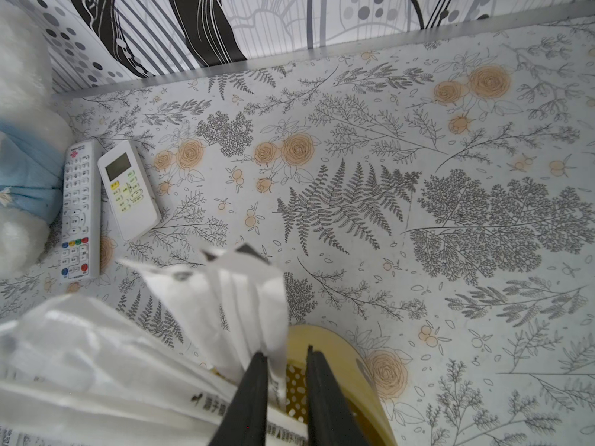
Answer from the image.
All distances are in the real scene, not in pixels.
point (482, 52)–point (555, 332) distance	27.2 cm
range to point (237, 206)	29.9 cm
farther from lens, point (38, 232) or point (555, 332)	point (38, 232)
